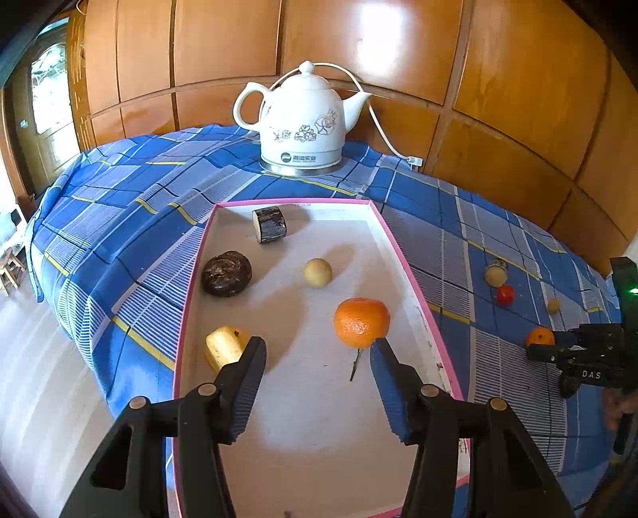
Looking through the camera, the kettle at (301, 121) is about 0.311 meters away.
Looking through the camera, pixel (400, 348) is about 0.187 meters away.
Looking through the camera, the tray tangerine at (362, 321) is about 0.163 meters away.
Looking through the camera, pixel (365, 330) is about 0.162 meters away.
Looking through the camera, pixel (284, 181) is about 0.357 meters away.
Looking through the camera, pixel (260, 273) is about 0.228 meters away.
